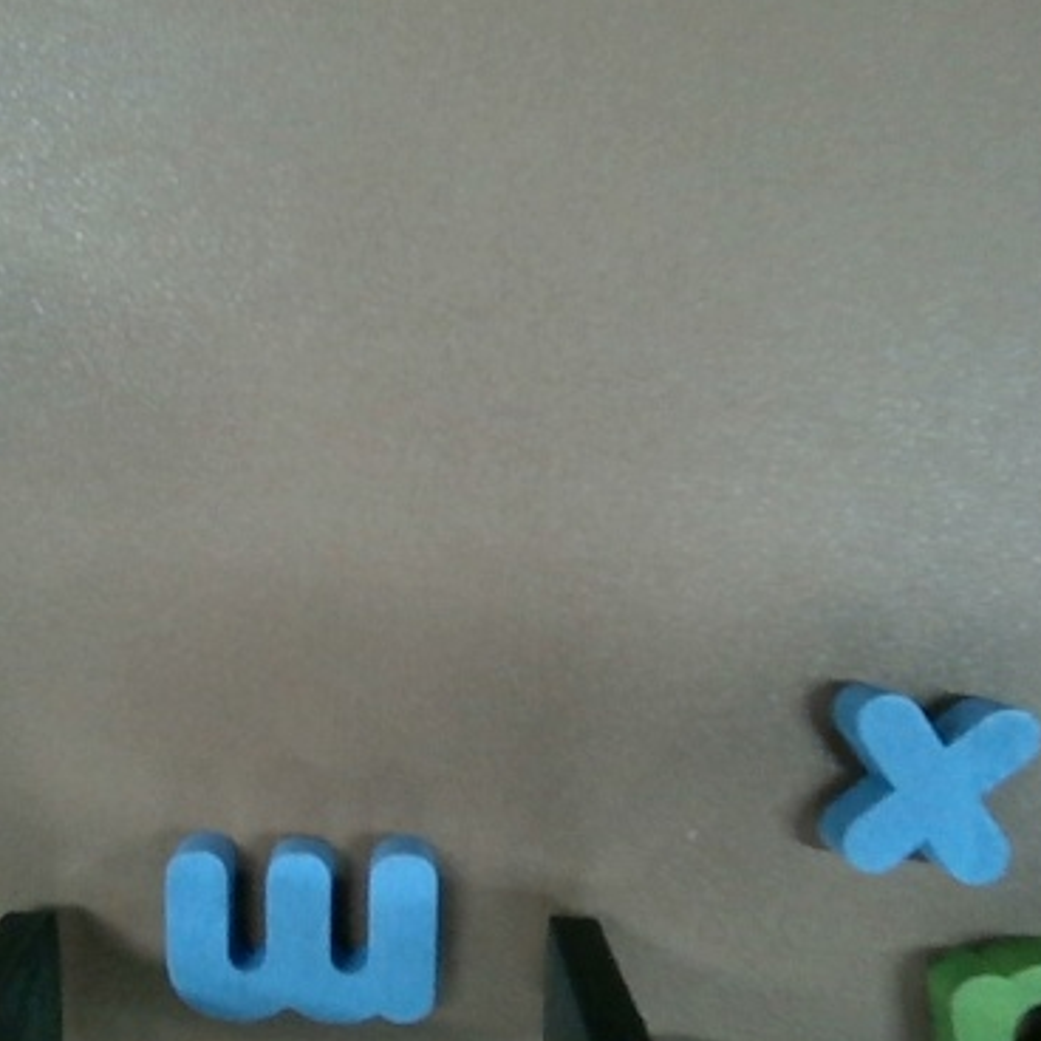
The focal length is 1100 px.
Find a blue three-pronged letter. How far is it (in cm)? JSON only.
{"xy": [306, 929], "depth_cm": 14.7}
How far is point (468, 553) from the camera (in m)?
0.146
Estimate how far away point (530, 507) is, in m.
0.146
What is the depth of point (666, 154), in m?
0.140
